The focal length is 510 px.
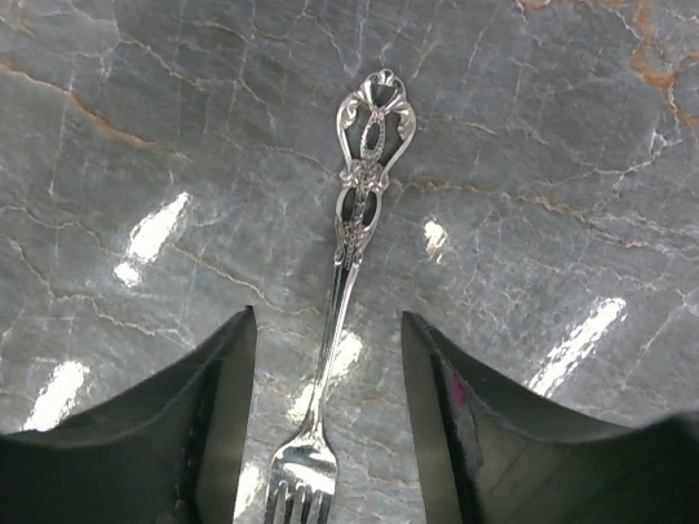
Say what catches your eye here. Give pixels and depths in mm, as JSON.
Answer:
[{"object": "silver fork", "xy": [355, 236], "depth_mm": 176}]

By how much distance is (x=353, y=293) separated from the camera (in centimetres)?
18.4

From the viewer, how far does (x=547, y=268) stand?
0.592 feet

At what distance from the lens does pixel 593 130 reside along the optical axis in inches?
6.56

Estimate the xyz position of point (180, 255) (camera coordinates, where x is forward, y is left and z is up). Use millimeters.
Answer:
(180, 61, 2)

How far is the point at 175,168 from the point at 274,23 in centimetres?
5.8

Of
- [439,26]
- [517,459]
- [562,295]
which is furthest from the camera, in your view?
[562,295]

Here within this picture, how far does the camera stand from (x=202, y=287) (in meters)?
0.183

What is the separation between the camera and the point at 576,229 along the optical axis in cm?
17.6

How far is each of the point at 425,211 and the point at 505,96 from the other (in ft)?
0.148

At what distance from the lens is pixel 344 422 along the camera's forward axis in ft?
0.652

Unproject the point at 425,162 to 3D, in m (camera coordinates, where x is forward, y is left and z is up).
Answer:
(0.170, -0.026, 0.033)

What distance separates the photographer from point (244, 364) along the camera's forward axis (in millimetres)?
126

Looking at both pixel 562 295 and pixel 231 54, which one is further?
pixel 562 295

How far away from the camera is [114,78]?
0.534ft

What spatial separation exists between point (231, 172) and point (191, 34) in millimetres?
46

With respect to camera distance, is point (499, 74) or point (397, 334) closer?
point (499, 74)

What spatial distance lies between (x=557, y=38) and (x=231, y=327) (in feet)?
0.437
